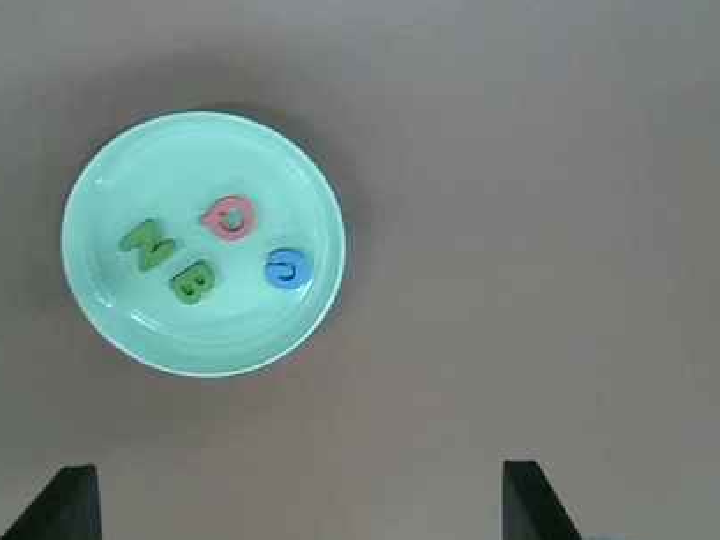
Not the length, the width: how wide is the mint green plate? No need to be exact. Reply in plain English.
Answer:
I'd say 20 centimeters.
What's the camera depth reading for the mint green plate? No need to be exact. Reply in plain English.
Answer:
I'd estimate 52 centimeters.
